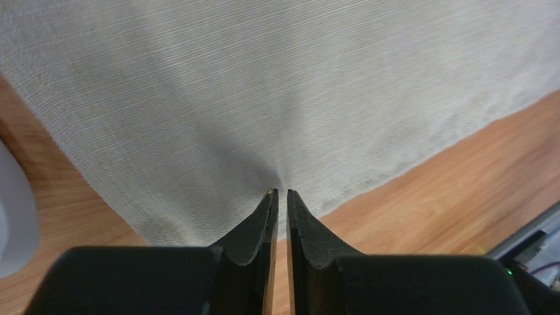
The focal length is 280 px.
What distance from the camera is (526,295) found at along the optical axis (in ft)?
1.288

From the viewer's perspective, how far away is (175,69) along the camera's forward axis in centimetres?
10.5

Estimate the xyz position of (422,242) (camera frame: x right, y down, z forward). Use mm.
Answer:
(137, 81, 279)

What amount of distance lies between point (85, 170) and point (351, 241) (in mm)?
180

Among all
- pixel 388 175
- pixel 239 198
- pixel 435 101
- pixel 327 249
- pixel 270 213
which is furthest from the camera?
pixel 388 175

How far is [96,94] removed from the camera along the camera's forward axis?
0.098m

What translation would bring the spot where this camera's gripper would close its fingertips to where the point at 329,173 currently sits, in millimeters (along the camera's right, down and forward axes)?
(28, -11, 20)

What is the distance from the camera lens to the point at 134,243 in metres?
0.134

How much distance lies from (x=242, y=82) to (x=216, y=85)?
1.1 centimetres

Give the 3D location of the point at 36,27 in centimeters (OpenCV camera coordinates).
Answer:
(-7.3, -3.9, 8.3)

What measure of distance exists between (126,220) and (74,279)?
10.8 cm

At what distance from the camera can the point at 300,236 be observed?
0.085 meters

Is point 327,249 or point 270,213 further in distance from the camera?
point 270,213

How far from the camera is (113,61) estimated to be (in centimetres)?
9.5

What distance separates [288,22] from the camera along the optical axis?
0.376 feet

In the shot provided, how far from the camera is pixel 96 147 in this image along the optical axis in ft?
0.346

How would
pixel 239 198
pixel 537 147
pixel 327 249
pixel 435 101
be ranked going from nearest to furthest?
pixel 327 249, pixel 239 198, pixel 435 101, pixel 537 147

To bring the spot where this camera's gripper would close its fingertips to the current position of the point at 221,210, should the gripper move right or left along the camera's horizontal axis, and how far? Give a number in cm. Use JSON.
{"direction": "left", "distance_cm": 3.2}

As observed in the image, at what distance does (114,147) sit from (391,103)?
139 millimetres

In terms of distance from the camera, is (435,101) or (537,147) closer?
(435,101)

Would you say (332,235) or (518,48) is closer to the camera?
(332,235)

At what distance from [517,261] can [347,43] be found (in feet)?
1.627

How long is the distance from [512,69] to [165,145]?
0.234 m

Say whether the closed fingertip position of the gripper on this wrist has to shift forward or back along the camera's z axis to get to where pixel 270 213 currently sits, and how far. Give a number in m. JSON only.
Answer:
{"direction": "back", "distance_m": 0.043}

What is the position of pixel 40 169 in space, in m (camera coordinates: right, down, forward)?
(-0.088, 0.003, 0.102)

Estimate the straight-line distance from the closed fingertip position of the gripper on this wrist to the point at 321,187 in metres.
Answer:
0.033

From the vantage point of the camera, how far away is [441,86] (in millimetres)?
172
